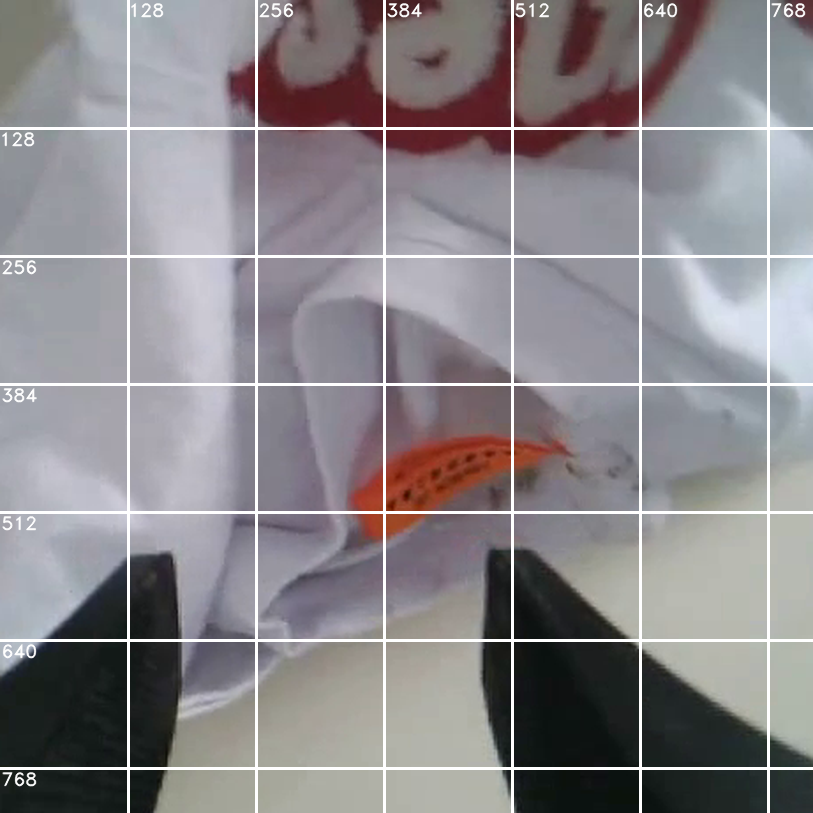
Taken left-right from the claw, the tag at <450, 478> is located 31mm right.
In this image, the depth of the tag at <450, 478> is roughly 223mm.
